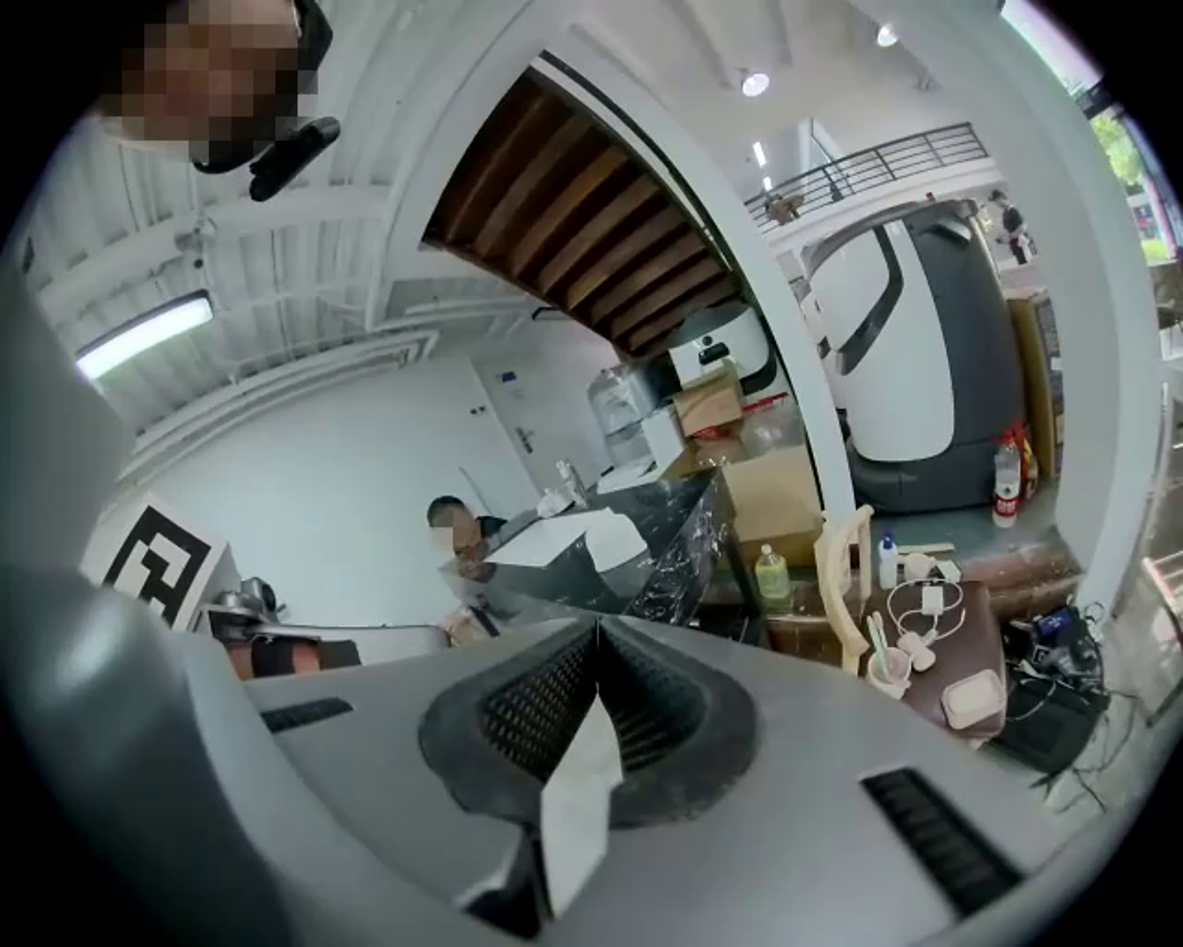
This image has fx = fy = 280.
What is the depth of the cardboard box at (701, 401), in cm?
136.8
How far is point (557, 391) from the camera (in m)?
3.80
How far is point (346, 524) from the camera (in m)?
1.84
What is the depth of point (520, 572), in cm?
64.6
